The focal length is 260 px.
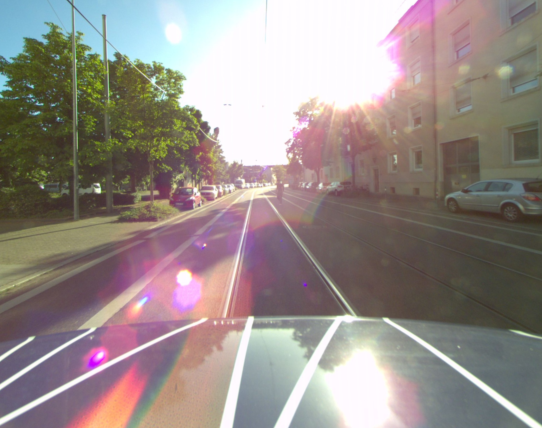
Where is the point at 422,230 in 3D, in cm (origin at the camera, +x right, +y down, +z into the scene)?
(479, 49, 886)

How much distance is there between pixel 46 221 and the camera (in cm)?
1061

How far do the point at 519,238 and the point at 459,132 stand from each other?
1051 centimetres

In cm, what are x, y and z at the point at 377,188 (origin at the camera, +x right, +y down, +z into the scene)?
(1070, -266, 2755)

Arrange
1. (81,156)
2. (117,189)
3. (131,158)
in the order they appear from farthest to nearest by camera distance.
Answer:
1. (117,189)
2. (131,158)
3. (81,156)

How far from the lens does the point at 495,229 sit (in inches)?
358

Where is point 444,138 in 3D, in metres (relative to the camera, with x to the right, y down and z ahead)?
(10.79, -4.83, 16.95)

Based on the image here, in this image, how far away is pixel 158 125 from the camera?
11230 millimetres

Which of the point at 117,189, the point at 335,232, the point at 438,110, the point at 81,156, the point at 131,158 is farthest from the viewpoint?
the point at 117,189

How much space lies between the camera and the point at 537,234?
8233 mm

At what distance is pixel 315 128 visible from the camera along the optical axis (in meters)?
34.0

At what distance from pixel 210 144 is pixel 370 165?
54.5 feet

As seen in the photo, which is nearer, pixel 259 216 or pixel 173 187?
pixel 259 216

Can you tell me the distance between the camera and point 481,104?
1405 centimetres

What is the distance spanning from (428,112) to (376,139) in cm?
499

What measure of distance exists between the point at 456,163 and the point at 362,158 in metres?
12.4

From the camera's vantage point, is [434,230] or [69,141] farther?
[69,141]

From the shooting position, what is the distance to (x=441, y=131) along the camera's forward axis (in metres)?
17.1

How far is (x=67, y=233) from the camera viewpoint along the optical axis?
29.3 feet

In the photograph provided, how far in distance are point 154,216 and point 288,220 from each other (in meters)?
6.19

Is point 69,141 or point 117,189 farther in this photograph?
point 117,189

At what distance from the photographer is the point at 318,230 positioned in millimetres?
9136

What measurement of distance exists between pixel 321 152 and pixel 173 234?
29447 mm
